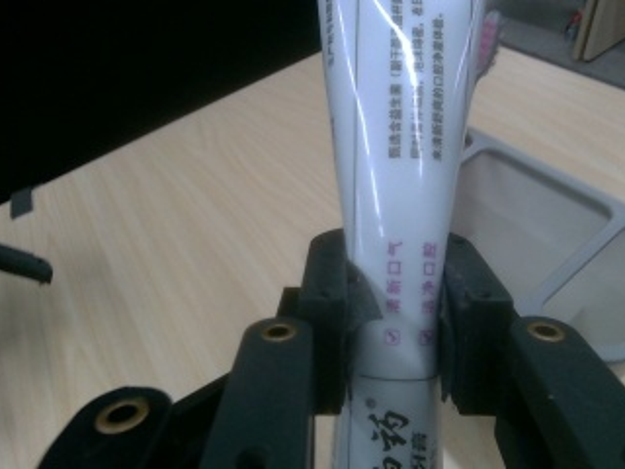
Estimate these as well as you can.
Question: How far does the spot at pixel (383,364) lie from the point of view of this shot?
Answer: About 8.3 cm.

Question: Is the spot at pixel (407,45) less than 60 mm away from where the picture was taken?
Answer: No.

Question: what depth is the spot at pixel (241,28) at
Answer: About 57.0 cm from the camera.

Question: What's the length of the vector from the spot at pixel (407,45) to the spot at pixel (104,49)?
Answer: About 53.3 cm, straight-line.

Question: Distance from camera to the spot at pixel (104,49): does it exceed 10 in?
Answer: Yes.

